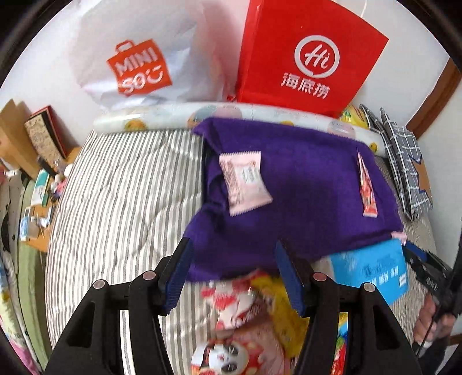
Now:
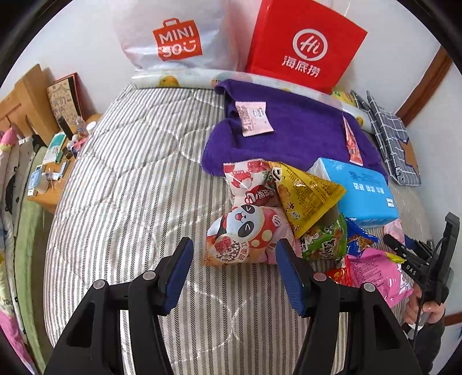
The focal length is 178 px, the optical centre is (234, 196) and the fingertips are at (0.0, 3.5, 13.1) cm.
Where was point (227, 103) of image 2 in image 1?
[209, 158]
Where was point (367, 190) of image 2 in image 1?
[380, 282]
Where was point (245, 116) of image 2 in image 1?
[232, 182]
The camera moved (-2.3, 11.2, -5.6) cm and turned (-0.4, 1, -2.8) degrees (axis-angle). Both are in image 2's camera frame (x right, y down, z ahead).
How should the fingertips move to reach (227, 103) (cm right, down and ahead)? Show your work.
Same point in image 1: (209, 158)
Lens distortion: too large to triangulate
Estimated depth ≈ 27.1 cm
Right of the camera ≈ -1.1 cm
Down from the camera ≈ -15.7 cm
Offset = (right, down, depth) - fingertips = (-1.1, -15.7, 27.1) - (0.0, 3.5, 13.1) = (-1.1, -19.2, 14.0) cm
Would closing now pinch that exact spot? no
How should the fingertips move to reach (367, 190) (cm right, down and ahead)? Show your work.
Same point in image 1: (380, 282)
Lens distortion: too large to triangulate
Estimated depth ≈ 19.0 cm
Right of the camera ≈ 17.8 cm
Down from the camera ≈ -0.8 cm
Offset = (right, down, depth) - fingertips = (17.8, -0.8, 19.0) - (0.0, 3.5, 13.1) = (17.8, -4.3, 5.9) cm
Would closing now pinch that exact spot? no
